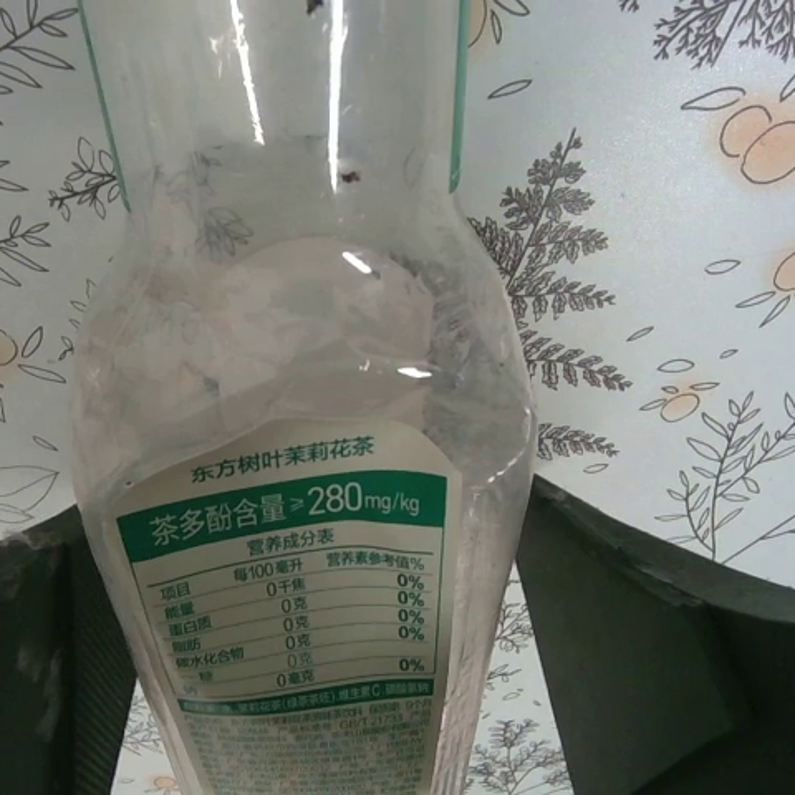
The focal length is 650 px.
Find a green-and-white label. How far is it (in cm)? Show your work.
Location: (293, 554)
Edges: (144, 607), (451, 607)
Size in the image = 451 - 144 = 307 px
True size: about 4.1 cm
Depth = focal length * true size / size in the image = 650 * 4.1 / 307 = 8.7 cm
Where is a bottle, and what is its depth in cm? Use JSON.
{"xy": [305, 429], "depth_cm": 7.5}
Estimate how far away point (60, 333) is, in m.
0.13
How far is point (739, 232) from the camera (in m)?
0.12
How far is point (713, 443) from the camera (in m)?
0.14
